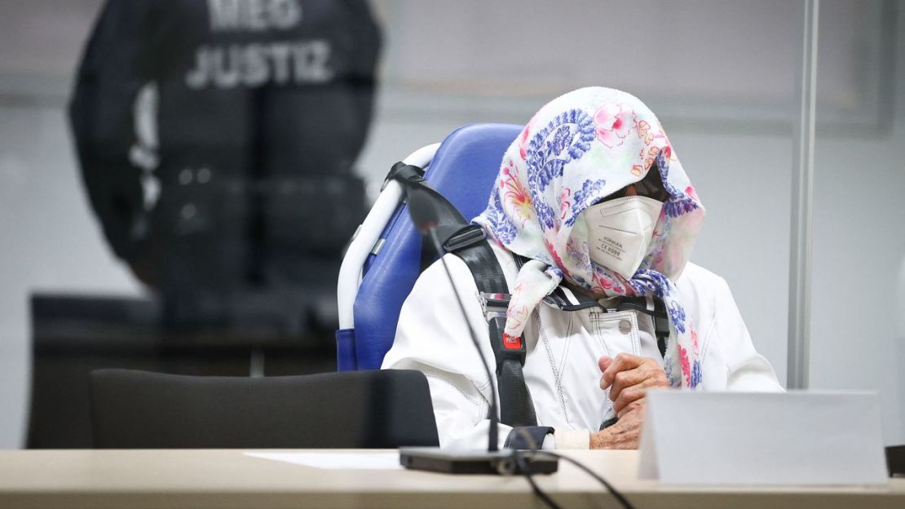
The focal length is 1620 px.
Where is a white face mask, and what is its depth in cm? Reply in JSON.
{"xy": [622, 232], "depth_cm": 232.5}
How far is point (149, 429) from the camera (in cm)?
171.5
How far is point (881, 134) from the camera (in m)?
2.277
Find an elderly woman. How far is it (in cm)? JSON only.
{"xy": [586, 258], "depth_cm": 233.1}
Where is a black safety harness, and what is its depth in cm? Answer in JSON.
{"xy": [501, 295], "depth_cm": 231.8}
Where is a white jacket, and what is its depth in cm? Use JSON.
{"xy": [556, 353], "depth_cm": 231.9}
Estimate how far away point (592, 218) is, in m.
2.326
